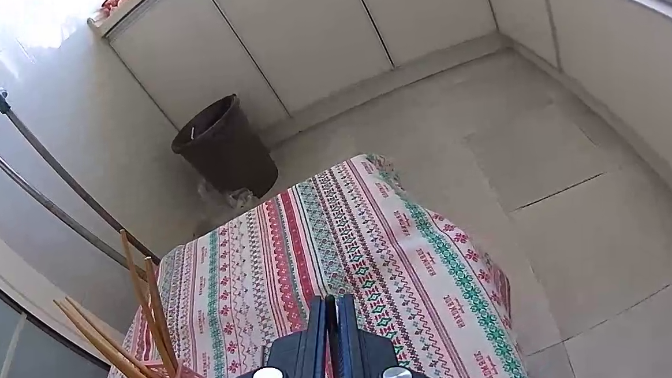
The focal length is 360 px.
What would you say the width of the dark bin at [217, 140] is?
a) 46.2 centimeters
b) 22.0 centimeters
b) 22.0 centimeters
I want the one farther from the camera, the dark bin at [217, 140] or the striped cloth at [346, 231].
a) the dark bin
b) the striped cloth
a) the dark bin
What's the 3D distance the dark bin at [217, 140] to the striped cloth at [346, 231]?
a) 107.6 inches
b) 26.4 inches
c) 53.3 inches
b) 26.4 inches
